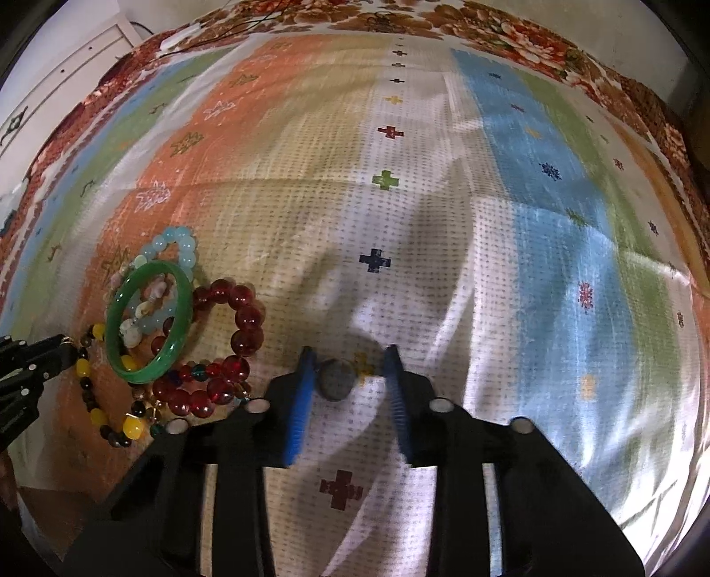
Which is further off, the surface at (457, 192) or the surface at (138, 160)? The surface at (138, 160)
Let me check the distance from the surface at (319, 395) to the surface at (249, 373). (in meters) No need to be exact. 0.03 meters
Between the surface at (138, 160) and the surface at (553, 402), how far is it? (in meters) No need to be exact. 0.40 meters
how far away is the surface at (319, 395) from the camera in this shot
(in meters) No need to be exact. 0.11 meters
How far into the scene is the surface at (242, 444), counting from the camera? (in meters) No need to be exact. 0.06 meters
